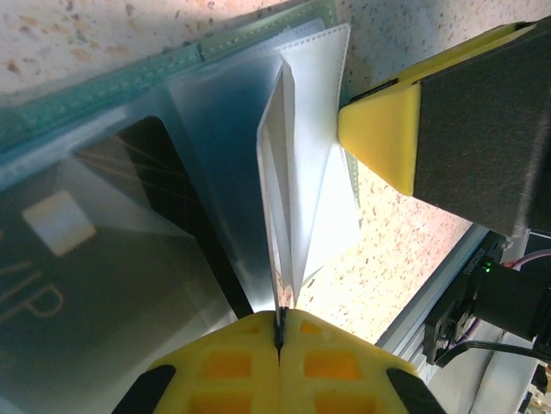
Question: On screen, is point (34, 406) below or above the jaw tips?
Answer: Below.

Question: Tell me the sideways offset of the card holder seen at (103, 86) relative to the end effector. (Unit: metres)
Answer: 0.041 m left.

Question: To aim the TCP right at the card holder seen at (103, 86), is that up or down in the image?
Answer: Up.

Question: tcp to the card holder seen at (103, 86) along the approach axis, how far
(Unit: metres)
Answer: 0.012 m.

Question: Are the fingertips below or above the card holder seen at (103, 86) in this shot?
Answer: Below.

